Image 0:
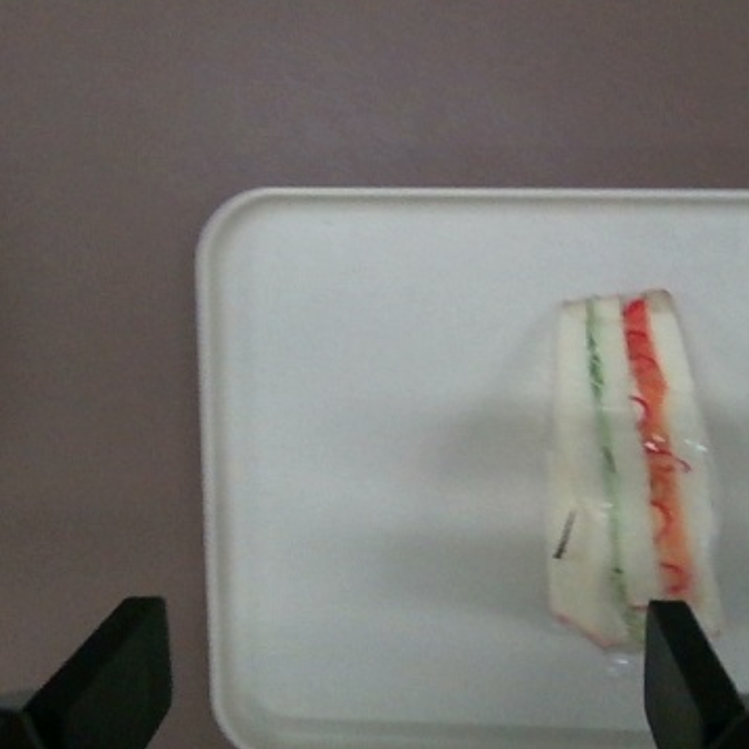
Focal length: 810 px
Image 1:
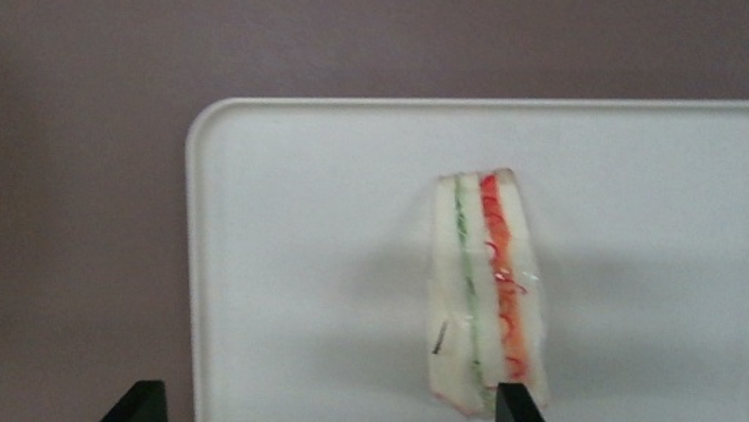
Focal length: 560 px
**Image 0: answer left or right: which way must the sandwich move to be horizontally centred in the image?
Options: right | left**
left

